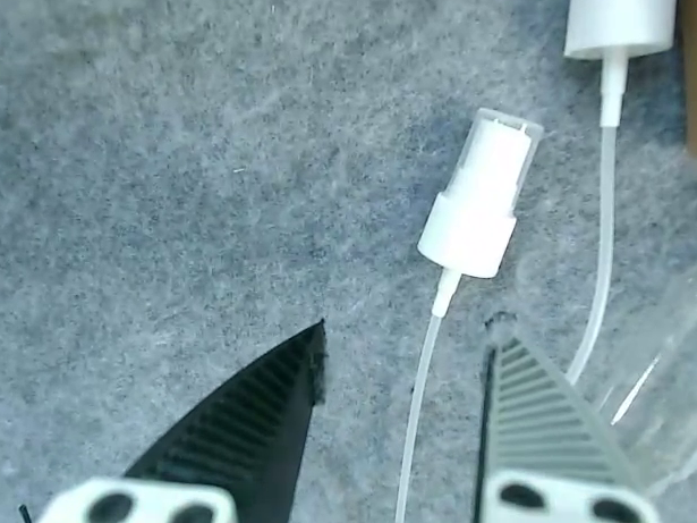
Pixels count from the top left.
Checking: how far is the white spray tops at (474, 209) from the point at (472, 280), in meters? A rough figure will do.
0.03 m.
Checking: how far is the point at (570, 422) from the point at (166, 244), in meters? A rough figure will do.
0.12 m.
Checking: how far is the point at (529, 317) from the point at (32, 494), in meters? A rough figure will do.
0.20 m.
Checking: how far is the point at (231, 296) from the point at (375, 390), in meters? A rough figure will do.
0.06 m.
